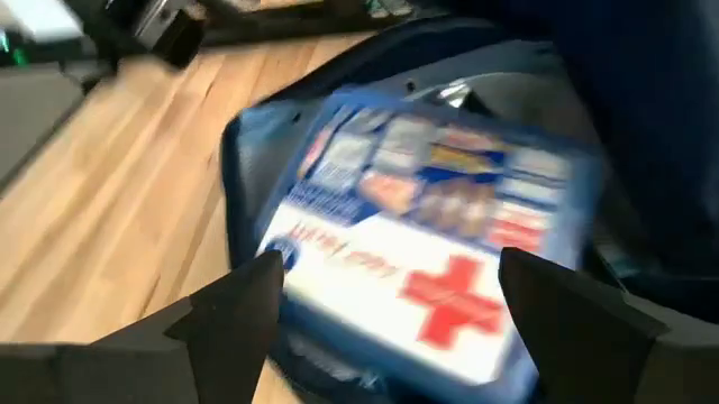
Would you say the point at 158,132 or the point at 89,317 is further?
the point at 158,132

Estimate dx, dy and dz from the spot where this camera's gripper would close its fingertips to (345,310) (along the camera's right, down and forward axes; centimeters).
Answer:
(-1.7, 3.3, 6.6)

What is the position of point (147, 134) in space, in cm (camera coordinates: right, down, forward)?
(-24.3, -8.0, 41.7)

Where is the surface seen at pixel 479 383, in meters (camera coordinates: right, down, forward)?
(0.050, 0.074, 0.149)

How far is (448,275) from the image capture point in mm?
171

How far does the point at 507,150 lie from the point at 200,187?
0.912 ft

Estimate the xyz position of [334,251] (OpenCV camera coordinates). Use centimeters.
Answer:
(-1.3, 2.5, 19.0)

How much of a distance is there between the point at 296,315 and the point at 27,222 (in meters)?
0.350

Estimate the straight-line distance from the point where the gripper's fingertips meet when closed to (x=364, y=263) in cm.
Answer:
7.5

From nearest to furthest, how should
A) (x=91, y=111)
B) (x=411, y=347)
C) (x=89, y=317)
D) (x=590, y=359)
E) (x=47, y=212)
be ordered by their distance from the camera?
(x=590, y=359), (x=411, y=347), (x=89, y=317), (x=47, y=212), (x=91, y=111)

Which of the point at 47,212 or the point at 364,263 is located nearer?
the point at 364,263

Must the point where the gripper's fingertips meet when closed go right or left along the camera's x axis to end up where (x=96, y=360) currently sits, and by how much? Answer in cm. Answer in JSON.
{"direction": "left", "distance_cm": 3.9}

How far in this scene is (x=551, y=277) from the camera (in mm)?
83

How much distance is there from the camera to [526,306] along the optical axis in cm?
9.1

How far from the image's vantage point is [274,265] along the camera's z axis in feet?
0.308

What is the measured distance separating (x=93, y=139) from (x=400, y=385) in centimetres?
45.6

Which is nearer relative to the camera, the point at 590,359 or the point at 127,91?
the point at 590,359

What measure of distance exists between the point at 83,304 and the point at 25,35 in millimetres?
597

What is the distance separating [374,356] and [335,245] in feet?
0.189

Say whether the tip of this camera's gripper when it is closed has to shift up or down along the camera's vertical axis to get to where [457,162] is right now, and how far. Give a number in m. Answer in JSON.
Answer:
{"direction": "up", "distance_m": 0.041}

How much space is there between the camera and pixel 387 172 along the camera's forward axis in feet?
0.667

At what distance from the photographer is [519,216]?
0.177 m

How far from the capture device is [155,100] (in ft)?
1.507

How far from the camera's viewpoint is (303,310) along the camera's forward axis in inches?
7.17

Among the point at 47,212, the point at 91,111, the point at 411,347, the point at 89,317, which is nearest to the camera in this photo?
the point at 411,347

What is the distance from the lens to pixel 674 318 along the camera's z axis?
0.213 ft

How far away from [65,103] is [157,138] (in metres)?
0.205
